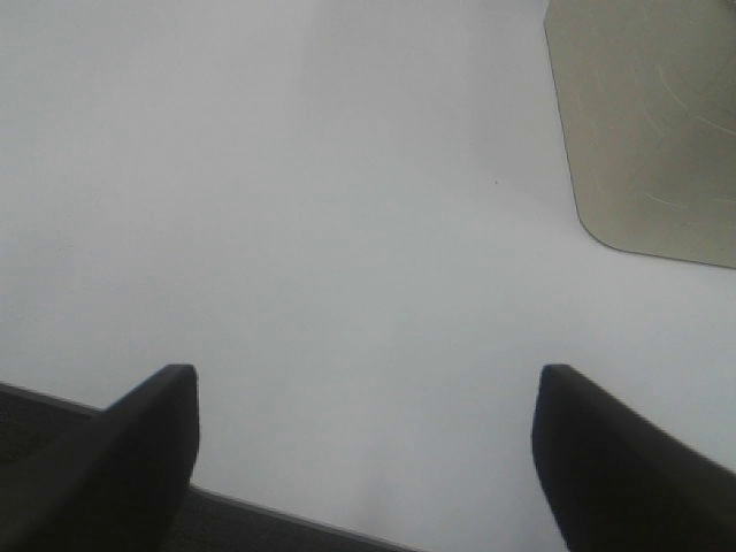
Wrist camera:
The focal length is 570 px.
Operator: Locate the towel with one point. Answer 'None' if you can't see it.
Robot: None
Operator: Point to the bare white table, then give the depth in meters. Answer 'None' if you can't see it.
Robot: <344, 207>, 0.427 m
